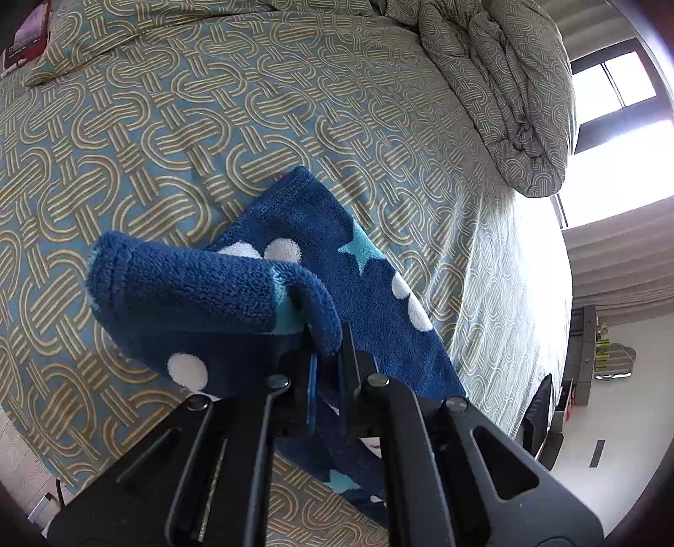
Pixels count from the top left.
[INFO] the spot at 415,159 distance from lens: 35.5 cm.
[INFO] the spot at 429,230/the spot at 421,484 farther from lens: The spot at 429,230.
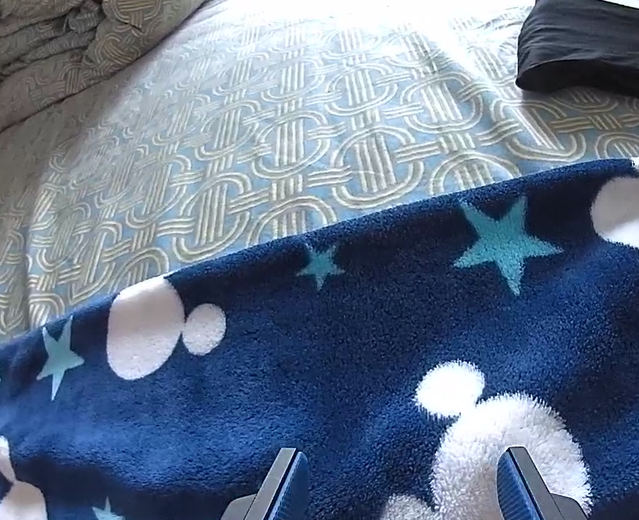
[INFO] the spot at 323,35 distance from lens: 51.8 cm.
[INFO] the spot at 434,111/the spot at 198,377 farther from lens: The spot at 434,111.
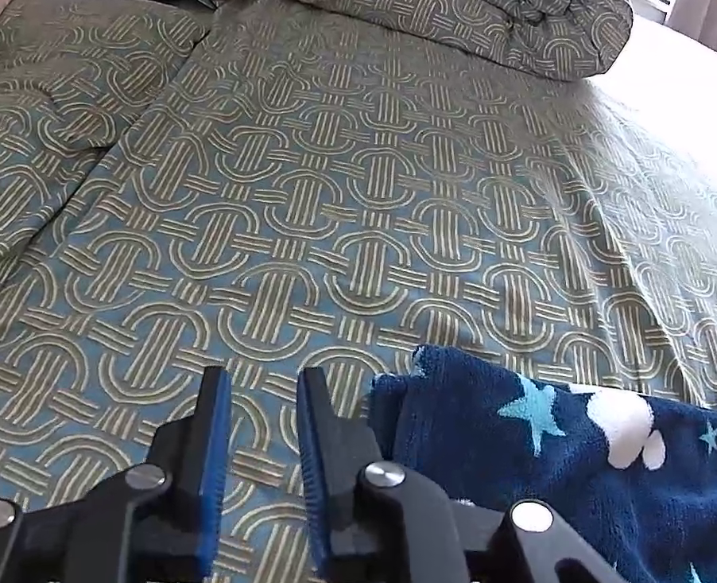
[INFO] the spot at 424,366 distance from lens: 28.3 cm.
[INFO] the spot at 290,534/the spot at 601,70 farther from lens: The spot at 601,70.
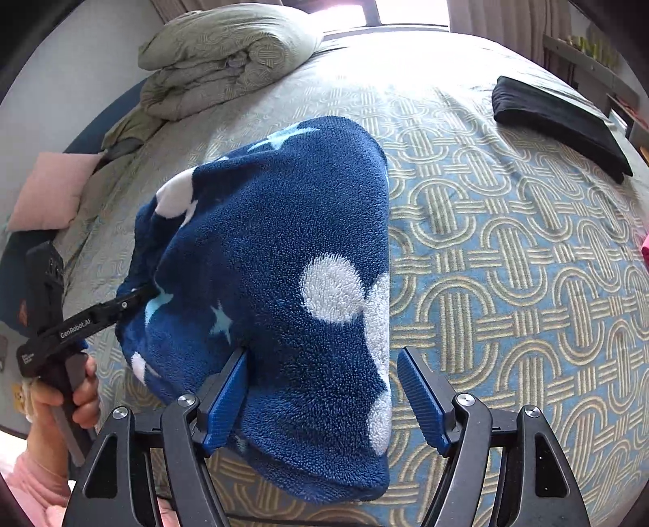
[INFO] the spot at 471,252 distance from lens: 18.6 cm.
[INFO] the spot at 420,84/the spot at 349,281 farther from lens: The spot at 420,84.
